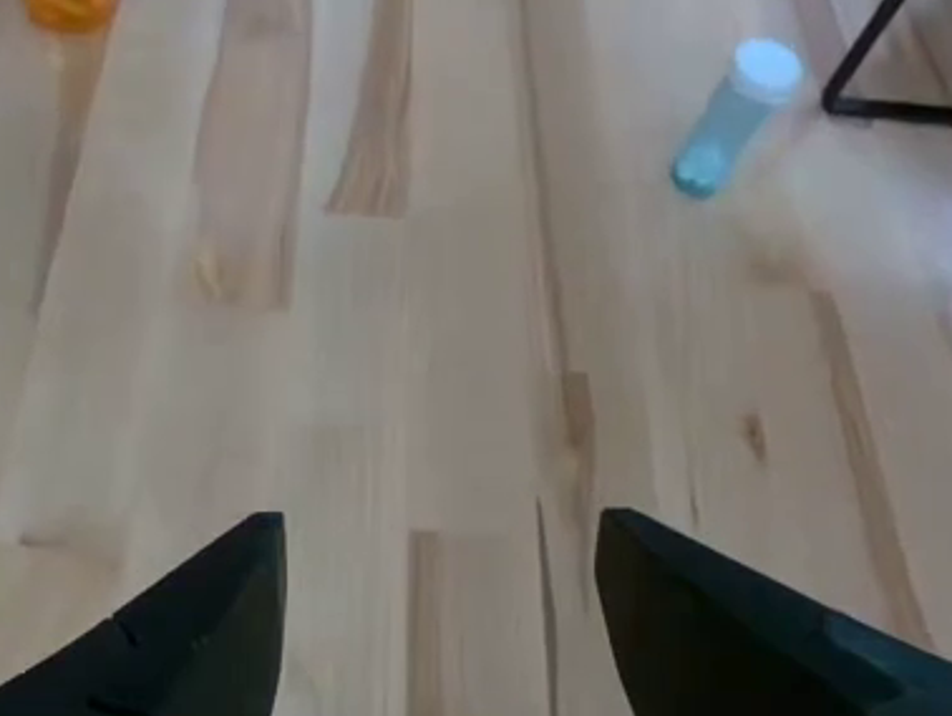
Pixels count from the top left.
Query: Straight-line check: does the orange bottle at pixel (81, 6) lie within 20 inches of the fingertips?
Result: yes
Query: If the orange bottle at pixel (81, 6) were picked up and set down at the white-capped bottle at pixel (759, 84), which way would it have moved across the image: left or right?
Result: right
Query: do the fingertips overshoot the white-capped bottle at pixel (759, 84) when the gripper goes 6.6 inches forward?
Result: no
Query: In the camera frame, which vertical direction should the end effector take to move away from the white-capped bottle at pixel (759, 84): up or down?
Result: down
